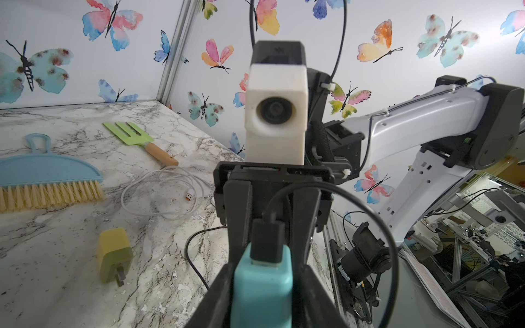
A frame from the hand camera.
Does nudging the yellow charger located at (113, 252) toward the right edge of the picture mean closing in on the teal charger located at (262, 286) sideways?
yes
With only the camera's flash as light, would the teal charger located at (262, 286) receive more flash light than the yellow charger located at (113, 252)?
yes
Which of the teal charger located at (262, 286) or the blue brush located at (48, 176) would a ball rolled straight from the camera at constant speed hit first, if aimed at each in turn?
the teal charger
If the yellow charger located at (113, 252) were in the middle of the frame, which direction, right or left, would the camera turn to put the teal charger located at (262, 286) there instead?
right
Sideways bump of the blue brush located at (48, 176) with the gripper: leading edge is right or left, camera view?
left
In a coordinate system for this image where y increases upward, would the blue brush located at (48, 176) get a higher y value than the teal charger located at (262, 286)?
yes
